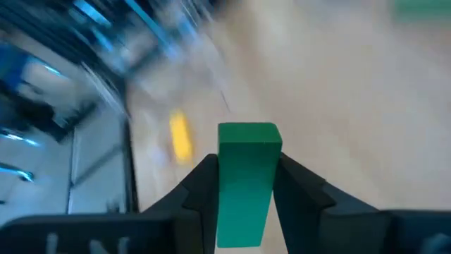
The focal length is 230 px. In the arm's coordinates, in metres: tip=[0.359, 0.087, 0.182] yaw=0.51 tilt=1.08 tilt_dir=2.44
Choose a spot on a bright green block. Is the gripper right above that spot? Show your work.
Bright green block: pixel (249, 140)
Spot straight below the gripper: (245, 163)
Error right in the picture: about 0.013 m
Error up in the picture: about -0.001 m
Picture right, in the arm's axes = (cos(yaw), sin(yaw)) = (cos(0.51), sin(0.51)) = (0.873, 0.488)
Picture up, in the arm's axes = (-sin(yaw), cos(yaw)) = (-0.488, 0.873)
Move = error right * picture right + error up * picture up = 0.013 * (0.873, 0.488) + (-0.001) * (-0.488, 0.873) = (0.012, 0.005) m
Target = tip + move = (0.359, 0.087) + (0.012, 0.005) = (0.371, 0.092) m
Length of the move = sqrt(0.012^2 + 0.005^2) = 0.013 m
Lined up (within 0.02 m)? 0.013 < 0.02, so yes
